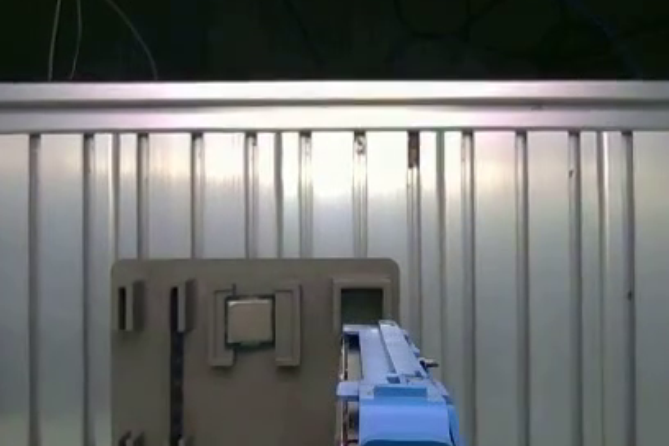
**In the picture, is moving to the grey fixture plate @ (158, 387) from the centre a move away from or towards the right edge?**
Away from

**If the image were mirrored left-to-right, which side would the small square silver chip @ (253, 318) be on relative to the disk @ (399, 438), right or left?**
Right

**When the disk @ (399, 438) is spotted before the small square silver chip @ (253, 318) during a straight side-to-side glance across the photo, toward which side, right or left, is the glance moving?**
Left

